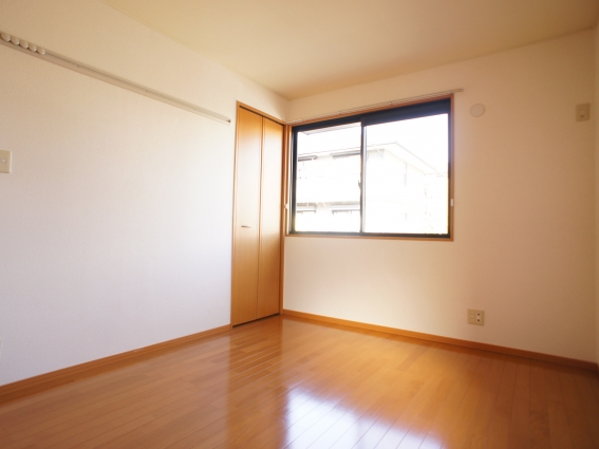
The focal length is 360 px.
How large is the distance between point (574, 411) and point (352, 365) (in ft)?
4.25

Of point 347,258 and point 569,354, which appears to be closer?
point 569,354

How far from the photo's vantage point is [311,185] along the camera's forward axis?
4.39m

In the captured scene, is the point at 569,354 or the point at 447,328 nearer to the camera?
the point at 569,354

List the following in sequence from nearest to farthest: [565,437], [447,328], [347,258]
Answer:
1. [565,437]
2. [447,328]
3. [347,258]

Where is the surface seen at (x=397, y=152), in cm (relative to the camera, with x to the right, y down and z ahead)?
(103, -76, 381)

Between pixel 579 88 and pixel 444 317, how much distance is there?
6.99 feet

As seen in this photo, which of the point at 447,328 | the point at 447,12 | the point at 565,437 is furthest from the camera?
the point at 447,328

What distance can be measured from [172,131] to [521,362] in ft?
11.0

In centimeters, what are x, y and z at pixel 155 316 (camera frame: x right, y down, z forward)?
(-116, 74, 285)

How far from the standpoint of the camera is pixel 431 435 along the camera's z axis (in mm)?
1723

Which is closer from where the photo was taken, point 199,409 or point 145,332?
point 199,409

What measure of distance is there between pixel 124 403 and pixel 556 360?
308 centimetres

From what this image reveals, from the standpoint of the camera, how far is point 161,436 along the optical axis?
1625 mm

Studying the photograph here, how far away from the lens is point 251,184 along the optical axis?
3.92 meters

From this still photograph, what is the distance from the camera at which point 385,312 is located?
3.62m

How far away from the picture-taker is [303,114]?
4.31 metres

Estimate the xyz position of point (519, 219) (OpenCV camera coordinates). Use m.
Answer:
(1.81, -0.04, 3.01)

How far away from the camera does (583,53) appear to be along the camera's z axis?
2.82 meters

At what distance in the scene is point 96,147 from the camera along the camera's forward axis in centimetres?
245

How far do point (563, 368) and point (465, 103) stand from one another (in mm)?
2297

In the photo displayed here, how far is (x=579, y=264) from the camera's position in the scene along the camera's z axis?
2.78 metres

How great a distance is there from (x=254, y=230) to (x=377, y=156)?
5.15ft
